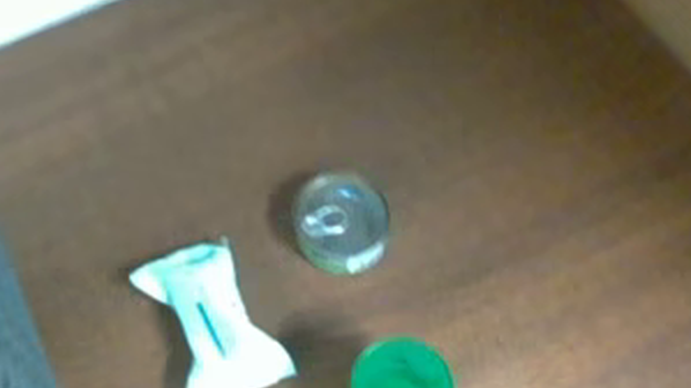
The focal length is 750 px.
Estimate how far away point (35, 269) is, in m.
0.621
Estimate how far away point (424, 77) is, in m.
0.680
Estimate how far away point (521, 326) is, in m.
0.576
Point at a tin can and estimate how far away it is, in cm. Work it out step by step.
Location: (340, 213)
Endpoints: (342, 172), (342, 273)
Size in the image = 273 - 172 = 101 px
Actual size ≈ 8.2 cm
Depth = focal length · actual size / size in the image = 750 · 8.2 / 101 = 60.9 cm
